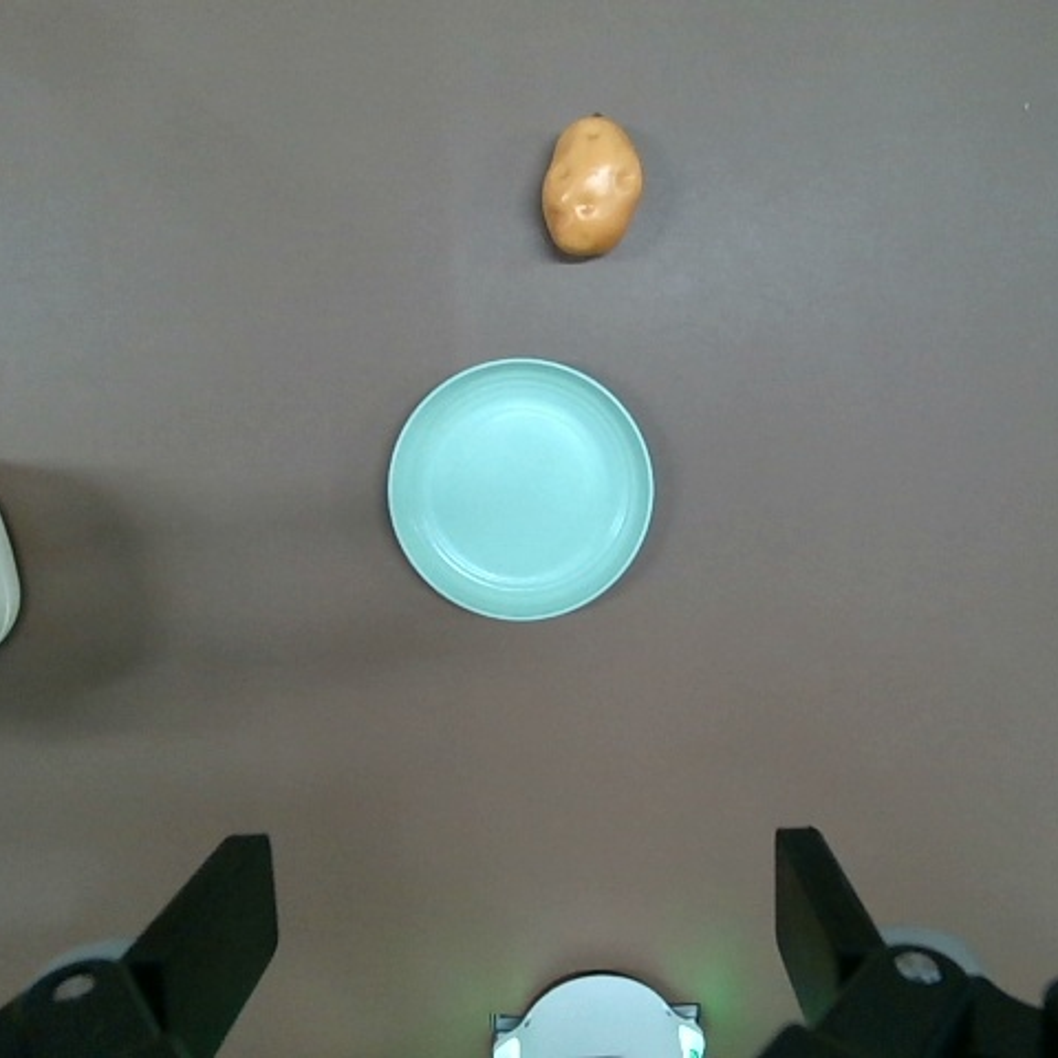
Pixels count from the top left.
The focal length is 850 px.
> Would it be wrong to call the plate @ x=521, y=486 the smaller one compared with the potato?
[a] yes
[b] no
[a]
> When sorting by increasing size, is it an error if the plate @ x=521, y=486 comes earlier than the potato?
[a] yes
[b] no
[a]
